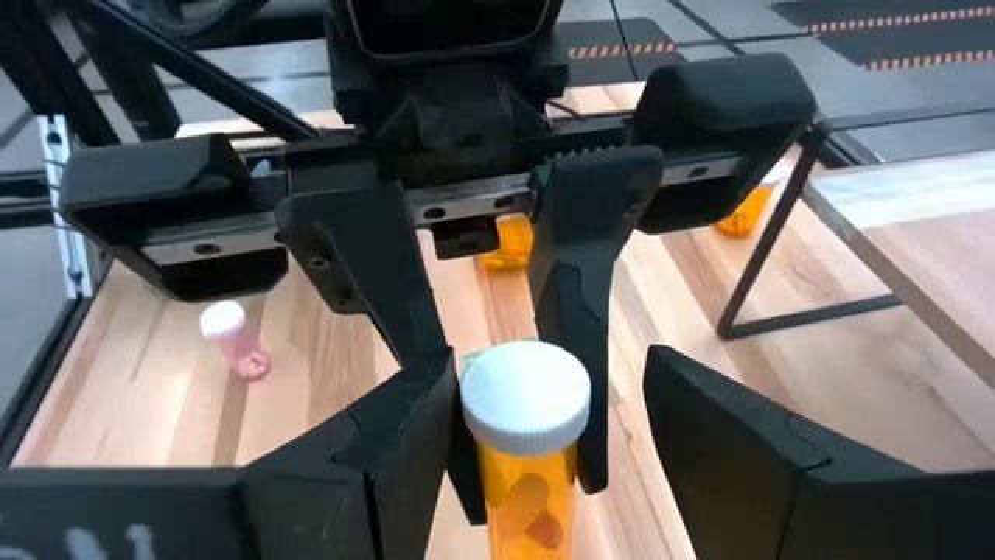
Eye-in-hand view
[request] If a vertical crop line were drawn between the pink bottle at [226, 329] and the orange medicine bottle at [526, 381], which side, right or left, should you keep to retain the orange medicine bottle at [526, 381]?
[reply] right
[request] If the image were flipped so that up becomes down, which side of the pink bottle at [226, 329] would the orange medicine bottle at [526, 381] be on, left or right?
[reply] right
[request] Moving straight from the camera at a steady speed, which of the orange medicine bottle at [526, 381] or the pink bottle at [226, 329] would be reached sooner?
[reply] the orange medicine bottle
[request] Assuming identical actual sizes, which would cover fewer pixels: the orange medicine bottle at [526, 381] or the pink bottle at [226, 329]?
[reply] the pink bottle
